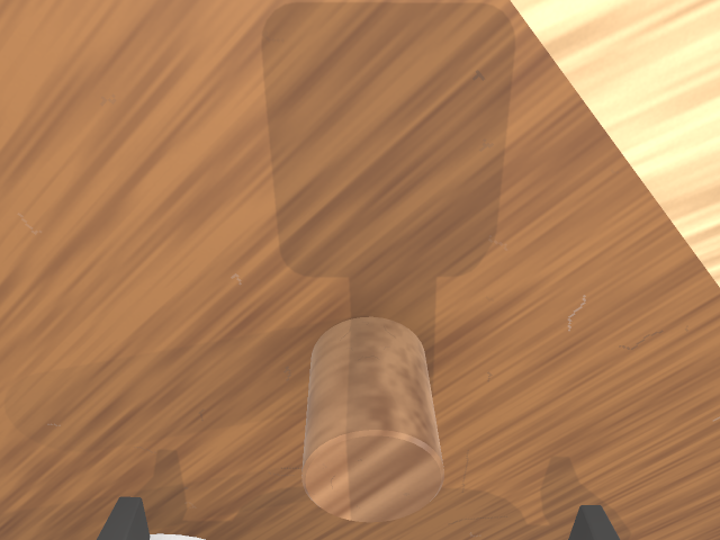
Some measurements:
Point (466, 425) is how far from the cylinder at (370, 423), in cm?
roughly 5.3 cm

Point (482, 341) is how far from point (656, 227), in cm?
roughly 4.2 cm

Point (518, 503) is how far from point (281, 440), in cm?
roughly 7.0 cm

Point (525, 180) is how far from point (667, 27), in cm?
roughly 3.3 cm

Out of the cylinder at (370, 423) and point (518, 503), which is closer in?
the cylinder at (370, 423)

